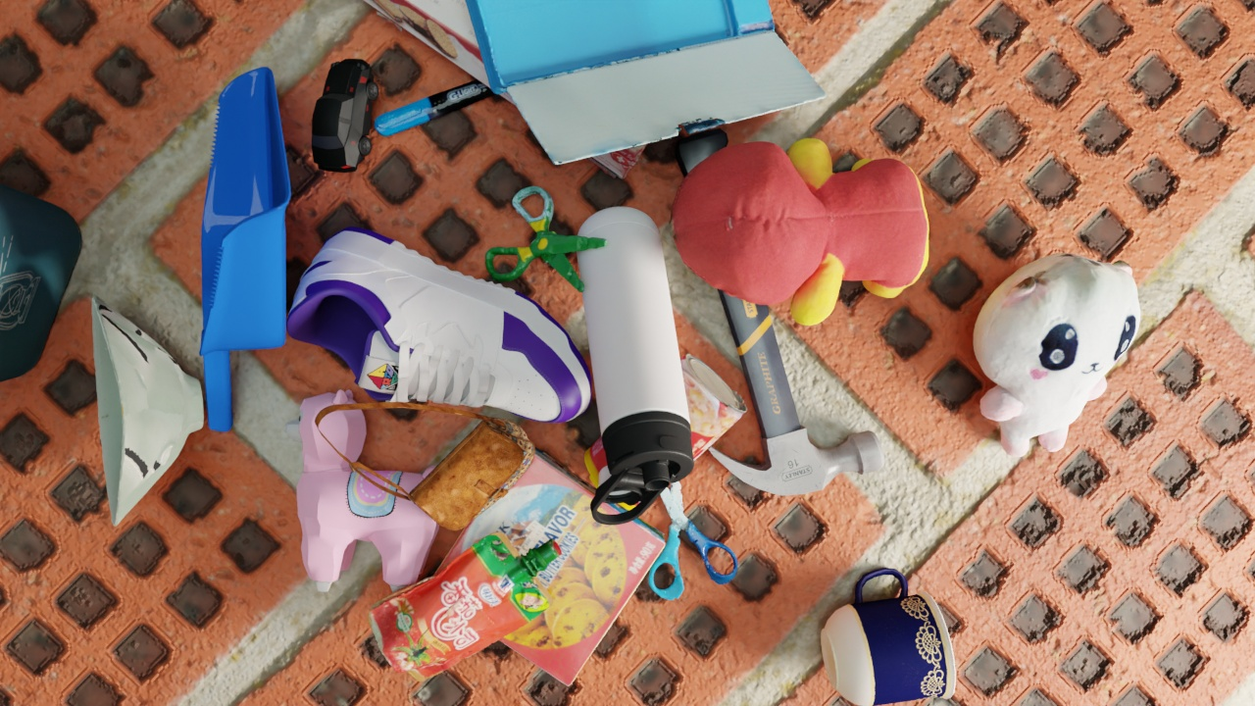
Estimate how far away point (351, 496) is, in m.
0.69
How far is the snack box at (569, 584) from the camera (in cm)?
74.2
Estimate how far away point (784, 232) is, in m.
0.64
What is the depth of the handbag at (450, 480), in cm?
63.6
